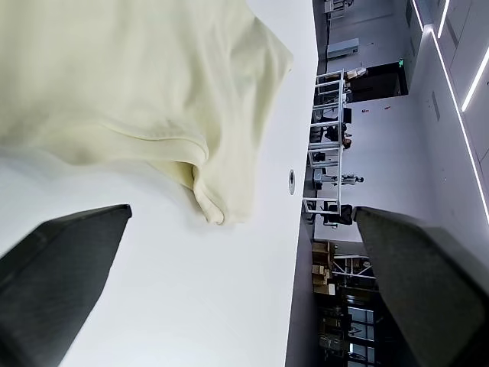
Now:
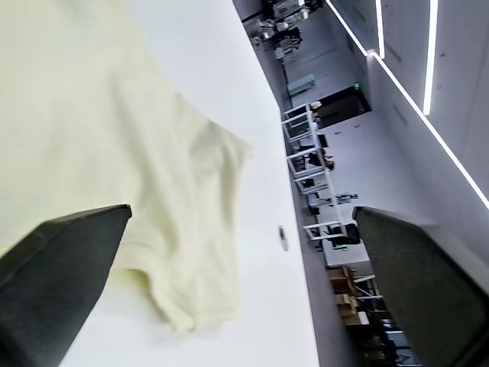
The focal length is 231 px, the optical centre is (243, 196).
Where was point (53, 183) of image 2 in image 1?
[134, 15]
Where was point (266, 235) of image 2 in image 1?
[279, 172]
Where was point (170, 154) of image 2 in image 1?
[221, 46]
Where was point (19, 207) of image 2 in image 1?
[109, 20]
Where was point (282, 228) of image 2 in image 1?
[293, 172]
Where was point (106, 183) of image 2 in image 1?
[170, 41]
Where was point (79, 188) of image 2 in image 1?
[151, 32]
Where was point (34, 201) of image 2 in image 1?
[120, 22]
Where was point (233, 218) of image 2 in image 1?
[259, 136]
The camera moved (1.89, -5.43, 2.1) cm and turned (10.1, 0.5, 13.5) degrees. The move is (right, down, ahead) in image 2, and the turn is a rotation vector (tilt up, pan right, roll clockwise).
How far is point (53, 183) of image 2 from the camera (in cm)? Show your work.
In image 1: (134, 15)
Lens distortion: small
Corrected for the turn = (134, 15) rotated by (-10.1, -0.5, -13.5) degrees = (112, 99)
Shift in y = 99 - 183 = -84 px
Pixels from centre = 99 - 196 = -97 px
Depth = (focal length × move down - pixels from centre × move ahead) / shift = (231 × (-5.43) - (-97) × 2.1) / (-84) = (-1254.33 - (-203.7)) / (-84) = -1050.63 / (-84) = 12.5 cm
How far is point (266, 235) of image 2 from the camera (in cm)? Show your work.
In image 1: (279, 172)
Lens distortion: small
Corrected for the turn = (279, 172) rotated by (-10.1, -0.5, -13.5) degrees = (275, 205)
Shift in y = 205 - 235 = -30 px
Pixels from centre = 205 - 196 = 9 px
Depth = (focal length × move down - pixels from centre × move ahead) / shift = (231 × (-5.43) - 9 × 2.1) / (-30) = (-1254.33 - 18.9) / (-30) = -1273.23 / (-30) = 42.4 cm
